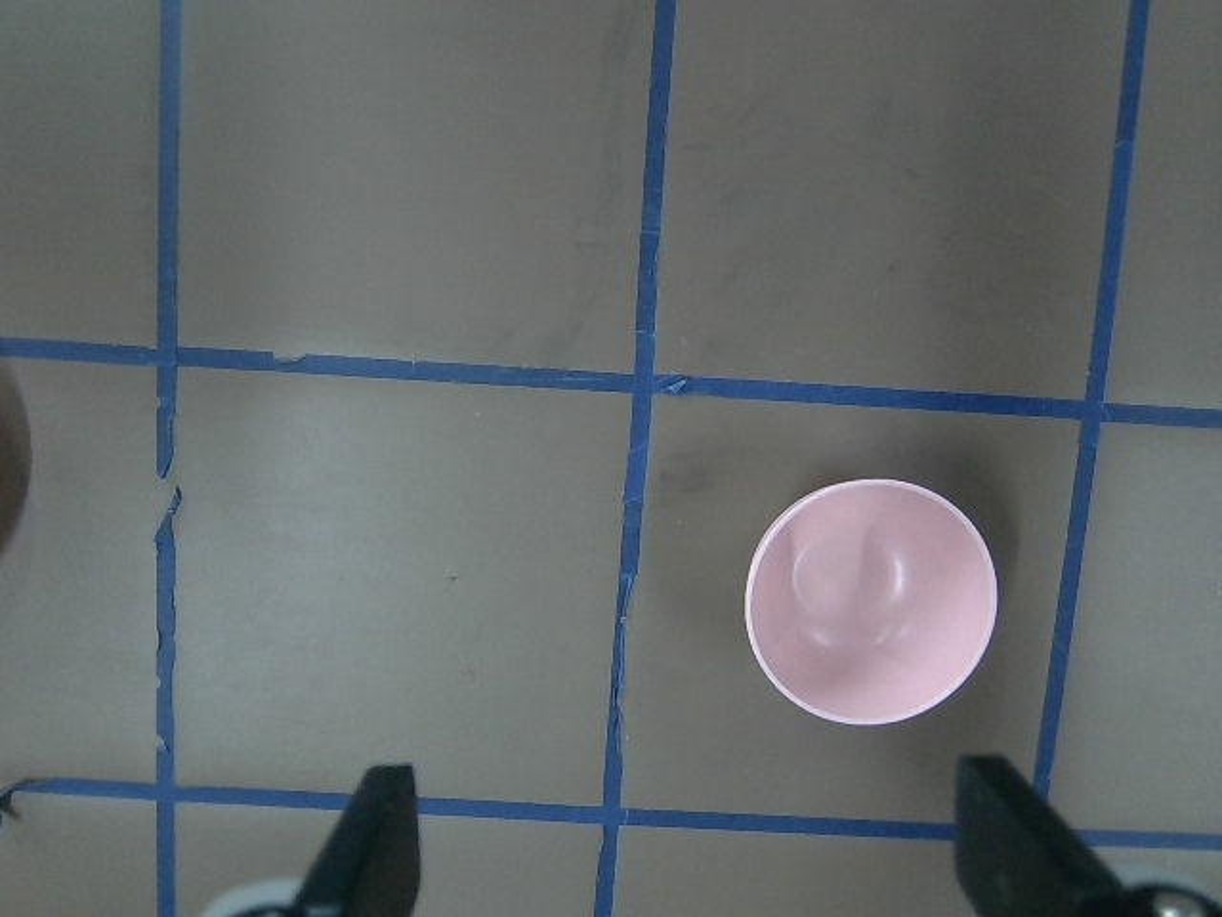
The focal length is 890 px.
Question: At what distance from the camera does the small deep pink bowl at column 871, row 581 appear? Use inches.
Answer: 18.5 in or so.

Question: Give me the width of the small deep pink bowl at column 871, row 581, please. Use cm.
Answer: roughly 11.6 cm

